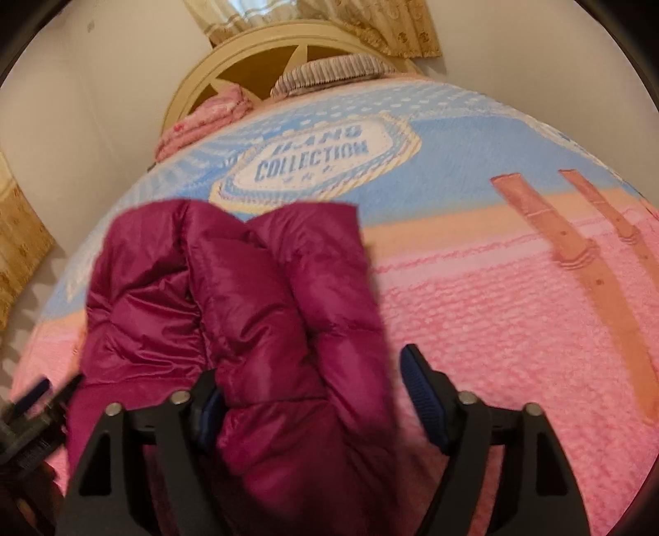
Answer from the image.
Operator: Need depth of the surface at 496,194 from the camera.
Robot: Around 18.9 cm.
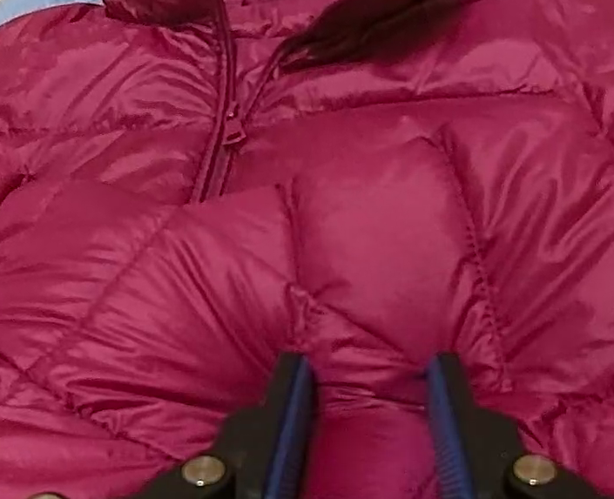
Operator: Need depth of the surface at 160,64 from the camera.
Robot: Around 19.8 cm.
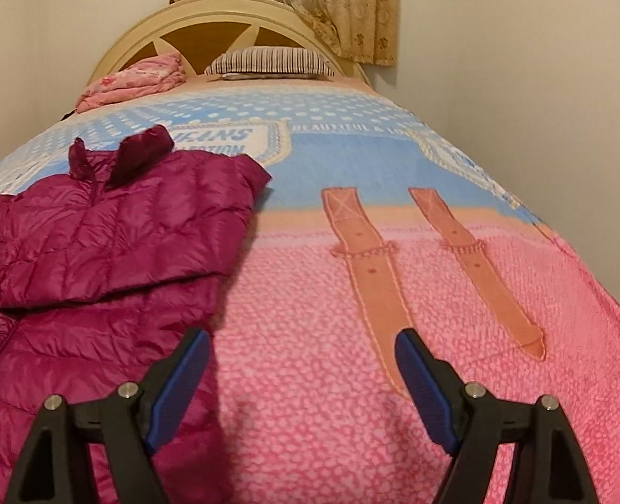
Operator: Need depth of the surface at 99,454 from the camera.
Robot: Around 9.8 cm.
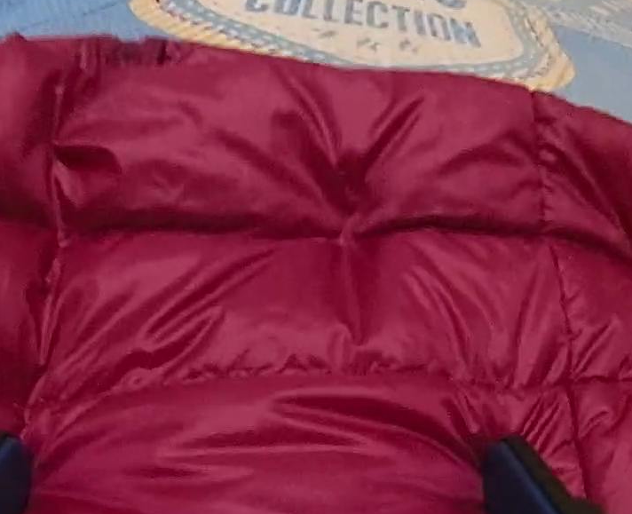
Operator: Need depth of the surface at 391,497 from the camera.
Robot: Around 9.5 cm.
